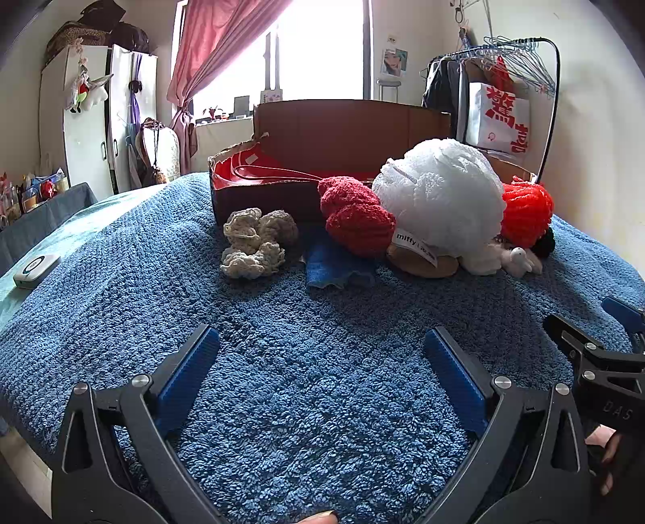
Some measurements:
In this picture, how far from the camera is the spot at pixel (215, 413)?
Around 7.2 cm
Which is further into the scene, the spot at pixel (461, 198) or the spot at pixel (410, 199)?
The spot at pixel (410, 199)
Please tell me the depth of the spot at pixel (474, 120) as seen from the camera.
Around 87.0 cm
Depth-wise, which is further back, the spot at pixel (315, 358) or the spot at pixel (377, 260)?
The spot at pixel (377, 260)
Give the depth of the spot at pixel (299, 319) relative to the camera.
Around 12.3 cm
Can you estimate how far the spot at pixel (377, 260) is from the spot at pixel (215, 413)?
Around 13.7 cm
How much is the distance from the spot at pixel (474, 120) to the spot at pixel (410, 199)?
Around 115.1 cm
